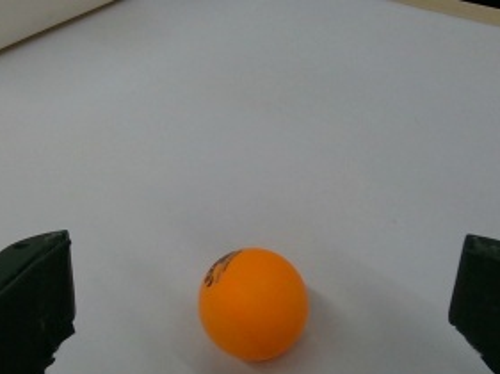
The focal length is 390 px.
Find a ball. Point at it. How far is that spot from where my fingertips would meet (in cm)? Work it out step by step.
Where the fingertips would meet: pixel (252, 236), depth ≈ 11.2 cm
Ball: pixel (255, 303), depth ≈ 12.7 cm
Ahead = object depth - fingertip depth = 12.7 - 11.2 = 1.5 cm
Right of the fingertips ≈ 0.2 cm
Down from the fingertips ≈ 2.3 cm
Straight-line distance = √(ahead² + right² + down²) = √(1.5² + 0.2² + 2.3²) = 2.8 cm
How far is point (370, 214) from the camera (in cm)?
18.9
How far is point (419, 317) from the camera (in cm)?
15.4
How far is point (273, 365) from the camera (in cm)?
14.6
